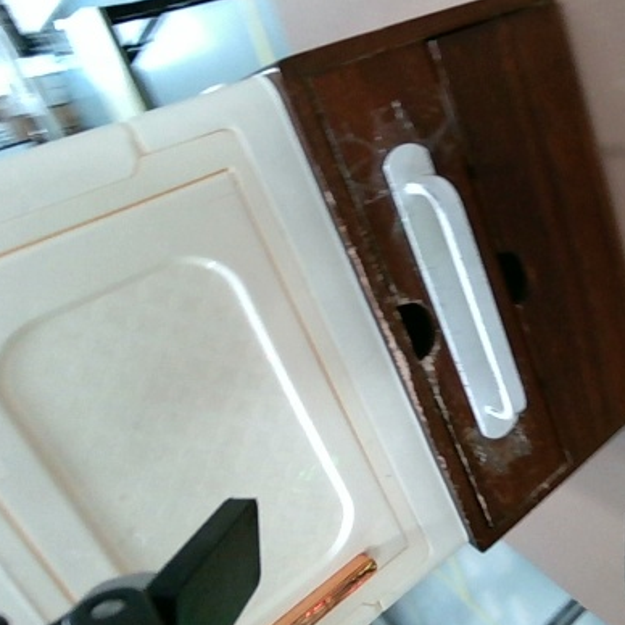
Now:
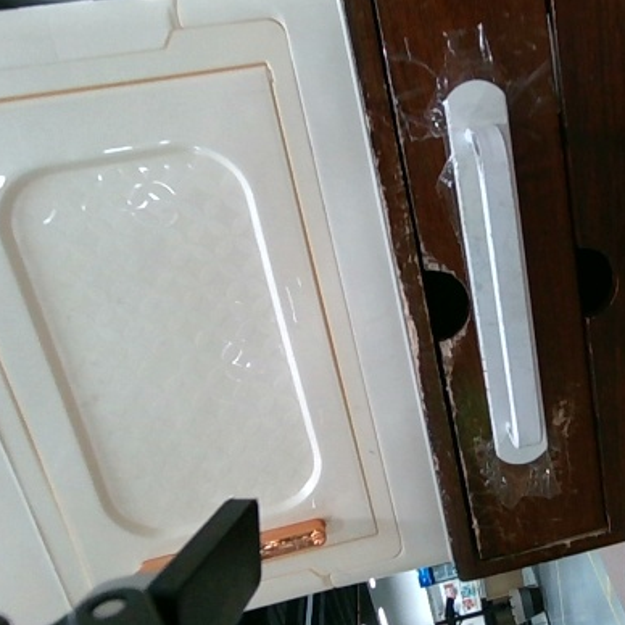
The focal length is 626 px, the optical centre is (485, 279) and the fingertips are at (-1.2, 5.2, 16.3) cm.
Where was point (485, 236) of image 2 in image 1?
[450, 262]
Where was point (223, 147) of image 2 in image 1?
[204, 251]
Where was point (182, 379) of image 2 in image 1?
[212, 478]
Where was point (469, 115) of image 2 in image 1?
[406, 172]
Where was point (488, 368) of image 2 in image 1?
[464, 367]
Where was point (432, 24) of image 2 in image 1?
[361, 107]
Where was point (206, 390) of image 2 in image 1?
[237, 479]
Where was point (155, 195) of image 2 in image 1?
[150, 313]
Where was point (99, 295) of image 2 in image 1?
[113, 428]
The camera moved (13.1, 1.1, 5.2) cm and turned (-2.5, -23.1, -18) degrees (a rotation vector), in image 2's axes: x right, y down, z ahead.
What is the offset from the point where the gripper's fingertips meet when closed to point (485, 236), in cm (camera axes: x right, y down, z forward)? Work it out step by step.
Same point in image 1: (450, 262)
Lens distortion: small
Corrected for the turn = (450, 262) rotated by (2.5, 23.1, 18) degrees = (720, 264)
Shift in x = 720 − 485 = 235 px
Pixels from centre = 720 − 485 = 235 px
Depth = (focal length × move right − pixels from centre × move ahead) ÷ shift = (626 × 13.1 − 235 × 5.2) ÷ 235 = (8200.6 − 1222) ÷ 235 = 6978.6 ÷ 235 = 29.7 cm
Right of the camera = (x − centre x) × depth ÷ focal length = (485 − 485) × 29.7 ÷ 626 = 0.0 cm
Down from the camera = (y − centre y) × depth ÷ focal length = (236 − 279) × 29.7 ÷ 626 = -2.0 cm
Offset = (right, down, depth) − fingertips = (0.0, -2.0, 29.7) − (-1.2, 5.2, 16.3) = (1.2, -7.2, 13.4) cm
Between the fingers? no
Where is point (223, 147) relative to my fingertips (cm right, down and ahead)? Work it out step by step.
Same point in image 1: (204, 251)
Lens distortion: small
Corrected for the turn = (204, 251) rotated by (2.5, 23.1, 18) degrees = (493, 186)
Shift in x = 493 − 223 = 270 px
Pixels from centre = 493 − 485 = 8 px
Depth = (focal length × move right − pixels from centre × move ahead) ÷ shift = (626 × 13.1 − 8 × 5.2) ÷ 270 = (8200.6 − 41.6) ÷ 270 = 8159 ÷ 270 = 30.2 cm
Right of the camera = (x − centre x) × depth ÷ focal length = (223 − 485) × 30.2 ÷ 626 = -12.6 cm
Down from the camera = (y − centre y) × depth ÷ focal length = (147 − 279) × 30.2 ÷ 626 = -6.4 cm
Offset = (right, down, depth) − fingertips = (-12.6, -6.4, 30.2) − (-1.2, 5.2, 16.3) = (-11.4, -11.6, 13.9) cm
Between the fingers? no
